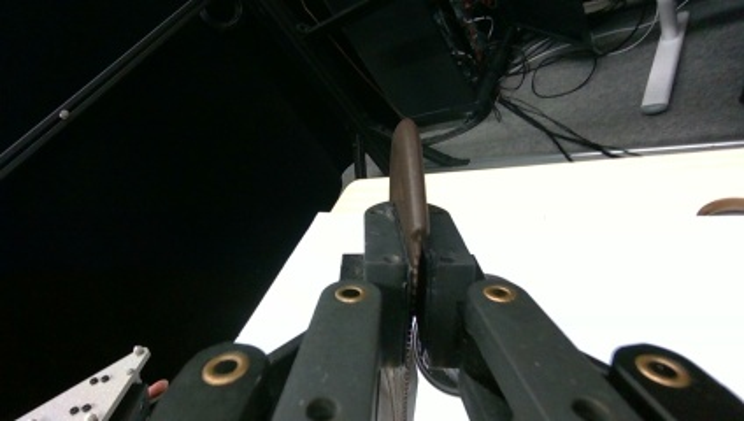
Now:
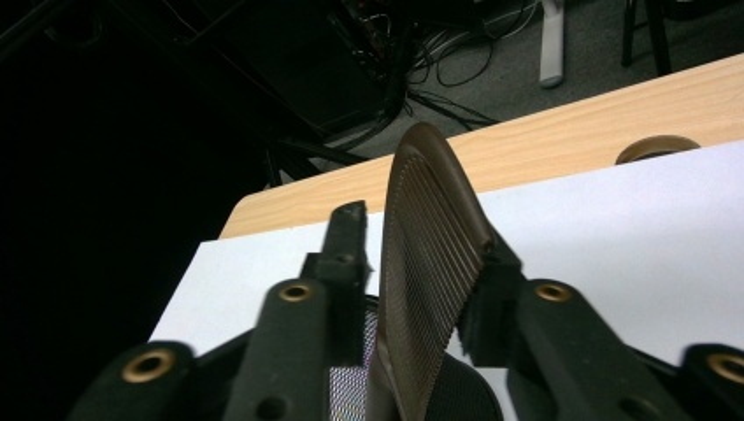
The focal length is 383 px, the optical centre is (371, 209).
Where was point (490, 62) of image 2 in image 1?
[591, 78]
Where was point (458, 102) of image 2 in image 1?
[550, 115]
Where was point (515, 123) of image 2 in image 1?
[612, 162]
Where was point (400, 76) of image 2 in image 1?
[494, 80]
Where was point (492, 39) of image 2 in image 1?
[597, 54]
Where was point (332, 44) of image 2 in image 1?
[435, 44]
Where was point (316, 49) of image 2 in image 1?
[419, 47]
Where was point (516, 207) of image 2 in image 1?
[603, 234]
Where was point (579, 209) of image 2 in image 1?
[657, 245]
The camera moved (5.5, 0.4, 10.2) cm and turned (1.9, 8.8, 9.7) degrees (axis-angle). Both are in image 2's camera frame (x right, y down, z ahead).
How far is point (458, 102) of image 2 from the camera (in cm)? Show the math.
Same point in image 1: (550, 115)
Lens distortion: small
With the camera's turn undone = (550, 115) rotated by (-1.9, -8.8, -9.7) degrees = (466, 111)
Disparity in y = 111 − 102 = 9 px, too small to triangulate
Depth ≈ 148.8 cm
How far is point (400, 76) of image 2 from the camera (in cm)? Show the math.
Same point in image 1: (494, 80)
Lens distortion: small
With the camera's turn undone = (494, 80) rotated by (-1.9, -8.8, -9.7) degrees = (410, 85)
Disparity in x = 410 − 400 = 10 px
Pixels from centre = 410 − 371 = 39 px
Depth = (focal length × move right − pixels from centre × move ahead) / disparity = (383 × 5.5 − 39 × 10.2) / 10 = (2106.5 − 397.8) / 10 = 1708.7 / 10 = 170.9 cm
